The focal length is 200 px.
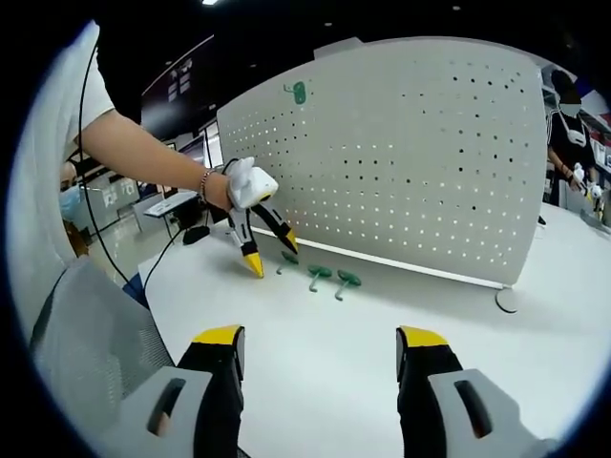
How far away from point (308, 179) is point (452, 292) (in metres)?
0.32

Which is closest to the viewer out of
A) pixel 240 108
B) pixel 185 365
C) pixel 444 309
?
pixel 185 365

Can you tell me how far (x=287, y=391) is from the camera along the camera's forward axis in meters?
0.16

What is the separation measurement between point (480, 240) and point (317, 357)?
0.28 m

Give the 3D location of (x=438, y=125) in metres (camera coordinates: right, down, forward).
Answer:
(0.163, -0.146, 0.205)

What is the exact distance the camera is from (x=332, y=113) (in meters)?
0.29

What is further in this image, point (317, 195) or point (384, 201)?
point (317, 195)

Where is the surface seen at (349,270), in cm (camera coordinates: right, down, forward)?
(5.8, 6.4, 35.0)

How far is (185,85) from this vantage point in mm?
513

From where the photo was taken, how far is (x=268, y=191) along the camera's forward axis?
0.32 meters

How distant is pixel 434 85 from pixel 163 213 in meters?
0.83

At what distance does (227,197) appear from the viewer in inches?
13.37

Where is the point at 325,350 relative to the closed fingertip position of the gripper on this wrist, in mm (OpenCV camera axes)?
(-2, 81, 82)

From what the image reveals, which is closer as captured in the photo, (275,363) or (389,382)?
(389,382)

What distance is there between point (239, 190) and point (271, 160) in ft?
0.45

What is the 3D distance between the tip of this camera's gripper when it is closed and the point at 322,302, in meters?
0.17

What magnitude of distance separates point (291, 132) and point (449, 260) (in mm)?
362

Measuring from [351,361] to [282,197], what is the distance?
1.162ft

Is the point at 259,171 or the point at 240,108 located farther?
the point at 240,108

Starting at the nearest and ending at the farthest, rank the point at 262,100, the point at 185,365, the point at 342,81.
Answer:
the point at 185,365, the point at 342,81, the point at 262,100

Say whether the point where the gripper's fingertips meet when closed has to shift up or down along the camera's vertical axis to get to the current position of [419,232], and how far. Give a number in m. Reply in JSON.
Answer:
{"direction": "up", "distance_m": 0.059}

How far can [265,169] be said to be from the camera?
432mm

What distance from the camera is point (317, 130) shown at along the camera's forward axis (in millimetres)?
318

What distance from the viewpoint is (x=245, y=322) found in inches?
10.21

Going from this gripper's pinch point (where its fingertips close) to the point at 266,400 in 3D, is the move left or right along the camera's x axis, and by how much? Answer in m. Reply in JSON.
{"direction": "left", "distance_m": 0.063}

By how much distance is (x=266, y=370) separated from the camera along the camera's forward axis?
0.19m

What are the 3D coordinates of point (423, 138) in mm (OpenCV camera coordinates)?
(146, -131, 227)
